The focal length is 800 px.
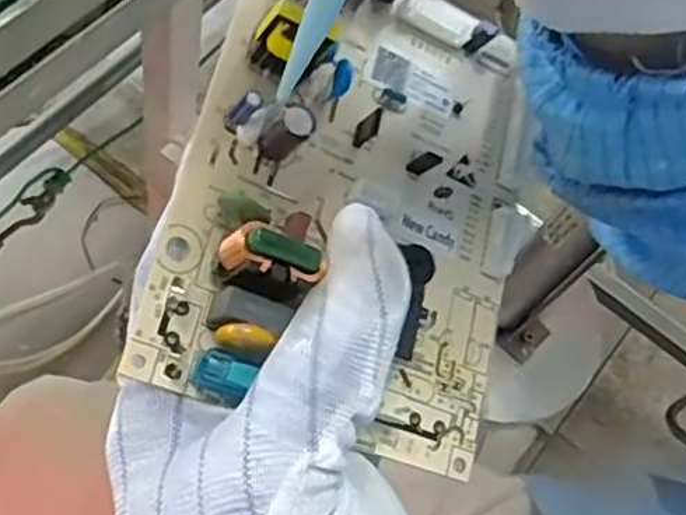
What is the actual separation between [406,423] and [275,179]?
0.074 m

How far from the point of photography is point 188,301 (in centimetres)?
19.5

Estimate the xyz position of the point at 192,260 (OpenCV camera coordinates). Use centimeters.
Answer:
(-3.8, 0.1, 19.8)

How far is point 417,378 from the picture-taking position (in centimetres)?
22.1

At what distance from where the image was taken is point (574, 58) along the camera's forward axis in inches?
7.39

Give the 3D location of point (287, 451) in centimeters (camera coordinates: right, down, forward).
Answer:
(-1.2, 4.0, 16.4)

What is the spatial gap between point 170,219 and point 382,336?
6.1cm

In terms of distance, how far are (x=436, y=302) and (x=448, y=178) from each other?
0.126ft

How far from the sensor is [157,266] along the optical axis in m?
0.193

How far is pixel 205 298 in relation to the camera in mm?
197

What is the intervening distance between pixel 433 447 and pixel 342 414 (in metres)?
0.056

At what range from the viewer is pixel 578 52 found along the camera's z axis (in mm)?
187

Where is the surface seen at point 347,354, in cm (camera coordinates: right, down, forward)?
(0.1, 2.1, 17.5)

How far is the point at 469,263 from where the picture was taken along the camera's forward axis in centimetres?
23.7

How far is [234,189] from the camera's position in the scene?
0.207 m

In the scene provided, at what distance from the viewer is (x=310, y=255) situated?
186 millimetres
